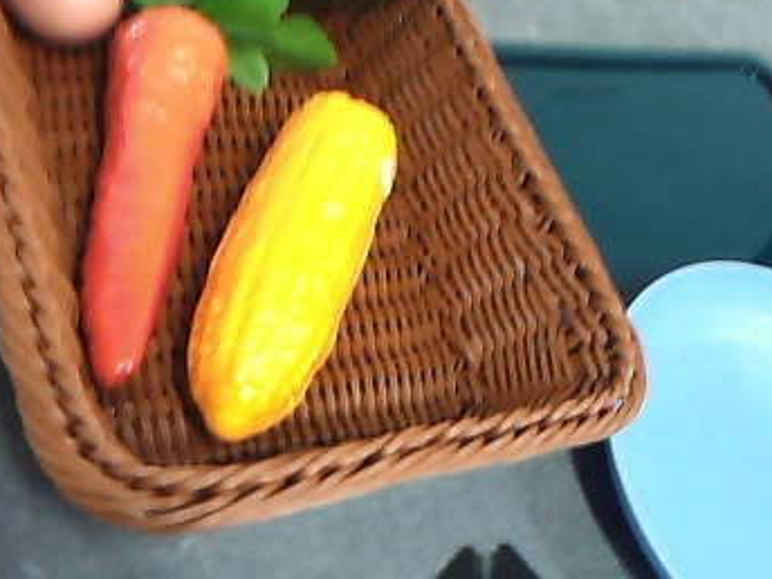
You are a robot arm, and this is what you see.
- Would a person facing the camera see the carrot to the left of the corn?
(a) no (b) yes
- (a) no
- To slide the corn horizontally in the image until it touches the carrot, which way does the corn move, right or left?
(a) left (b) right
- (a) left
